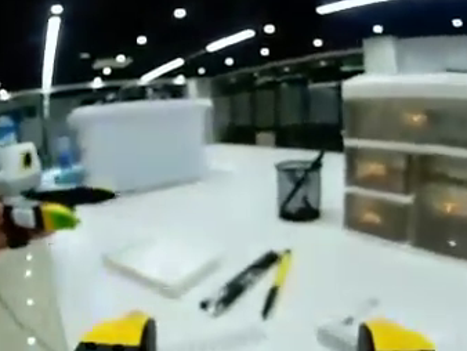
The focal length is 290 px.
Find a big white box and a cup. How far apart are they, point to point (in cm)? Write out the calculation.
Big white box: at (140, 143), depth ≈ 72.3 cm
Cup: at (300, 191), depth ≈ 49.2 cm
Difference across the image ≈ 40.5 cm
Depth difference = 72.3 − 49.2 = 23.1 cm
Total distance = √(difference across the image² + depth difference²) = √(40.5² + 23.1²) = 46.6 cm
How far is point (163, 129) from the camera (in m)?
0.759
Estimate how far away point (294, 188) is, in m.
0.493
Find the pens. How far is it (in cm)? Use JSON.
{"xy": [250, 279], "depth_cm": 31.4}
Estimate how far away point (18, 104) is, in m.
4.402
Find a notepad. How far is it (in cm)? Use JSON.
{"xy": [163, 260], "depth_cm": 34.5}
